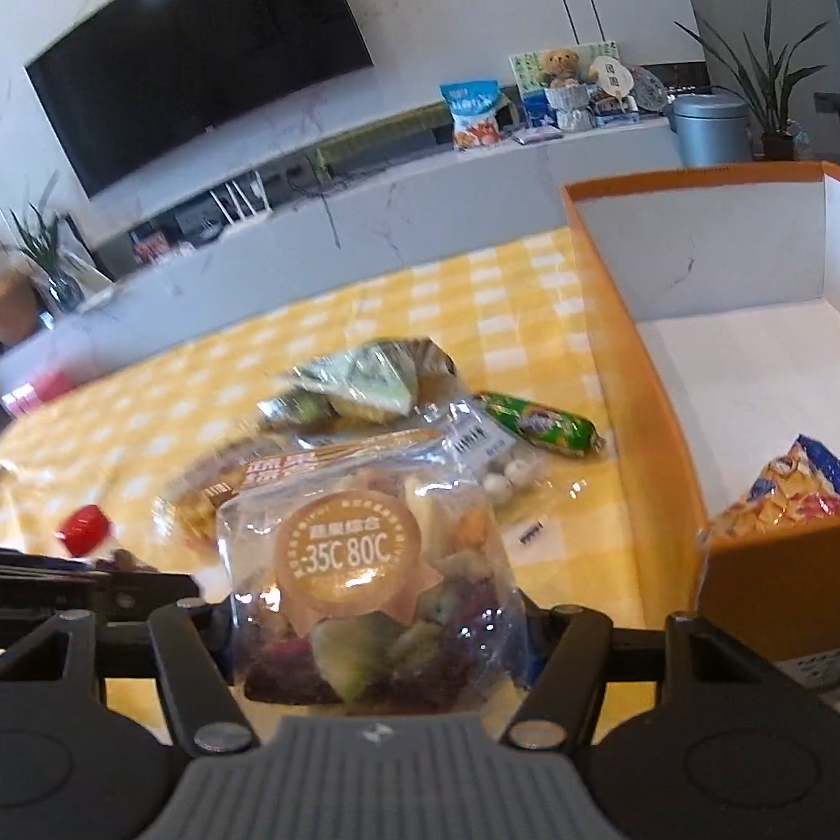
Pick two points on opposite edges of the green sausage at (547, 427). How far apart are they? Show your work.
Real size ~ 7.2 cm
Edge pixels: (486, 410), (604, 444)
Size in pixels = sqrt((604 - 486)**2 + (444 - 410)**2) = 123 px
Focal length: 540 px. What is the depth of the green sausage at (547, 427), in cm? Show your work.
Depth = focal length * real size / size in pixels = 540 * 7.2 / 123 = 31.6 cm
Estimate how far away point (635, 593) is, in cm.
22.1
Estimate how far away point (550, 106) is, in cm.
149.9
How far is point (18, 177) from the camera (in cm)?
188.3
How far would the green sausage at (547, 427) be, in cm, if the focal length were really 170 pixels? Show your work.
Depth = focal length * real size / size in pixels = 170 * 7.2 / 123 = 10.0 cm
